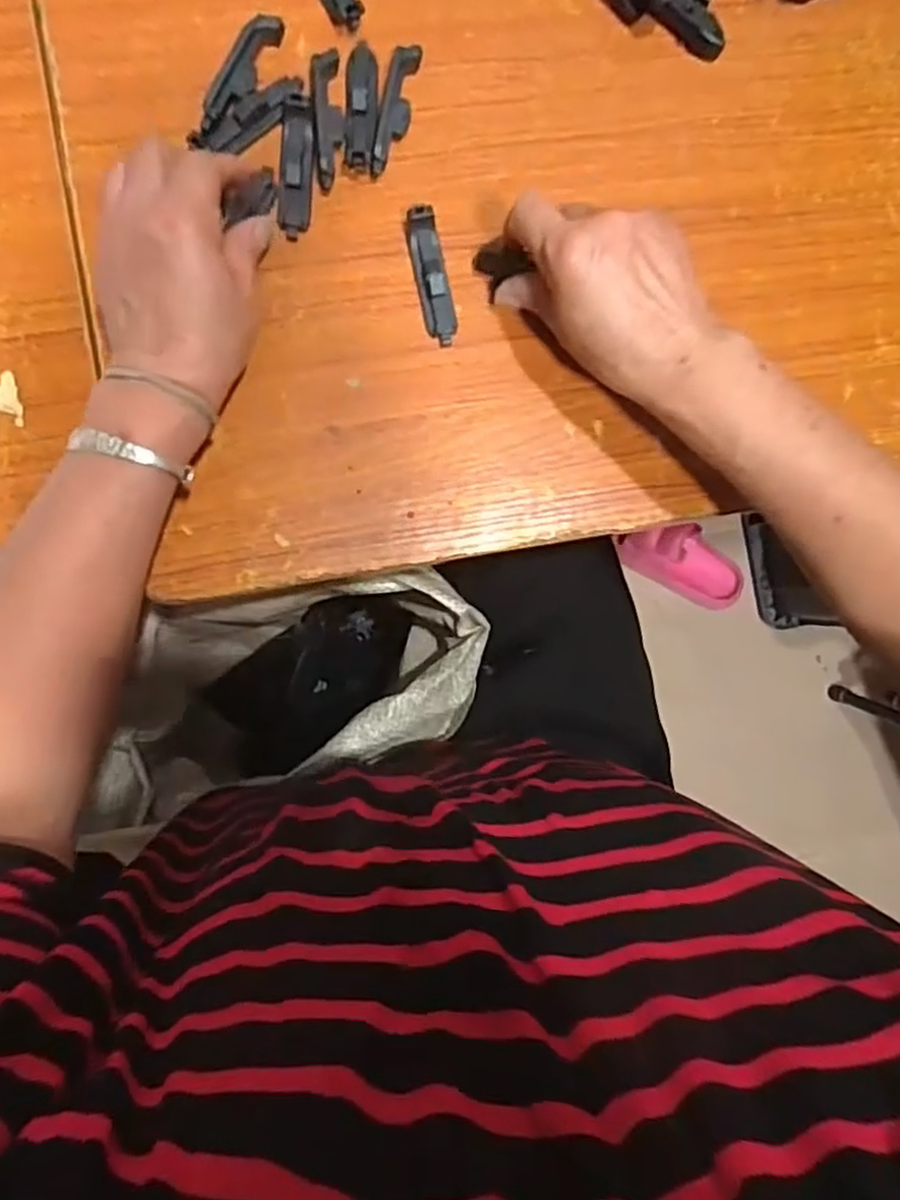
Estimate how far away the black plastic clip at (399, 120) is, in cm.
41.3
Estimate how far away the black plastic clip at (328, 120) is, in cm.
40.6
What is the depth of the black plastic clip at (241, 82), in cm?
40.2
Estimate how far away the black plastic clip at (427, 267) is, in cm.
41.6
